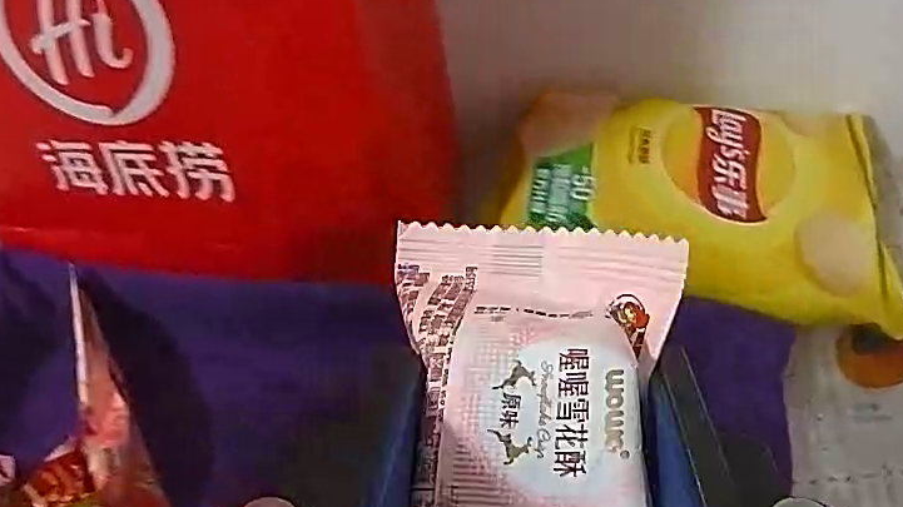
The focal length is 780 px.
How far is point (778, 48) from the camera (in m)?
0.355
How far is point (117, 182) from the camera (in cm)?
28.4
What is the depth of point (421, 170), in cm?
30.6
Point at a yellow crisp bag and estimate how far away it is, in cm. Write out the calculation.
Position in the image: (772, 195)
Edges: (518, 172), (876, 227)
Size in pixels = √((876 - 518)² + (227 - 172)²) = 362 px
True size ≈ 15.8 cm
Depth = focal length · true size / size in pixels = 780 · 15.8 / 362 = 34.0 cm
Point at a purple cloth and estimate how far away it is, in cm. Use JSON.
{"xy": [229, 371], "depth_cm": 30.3}
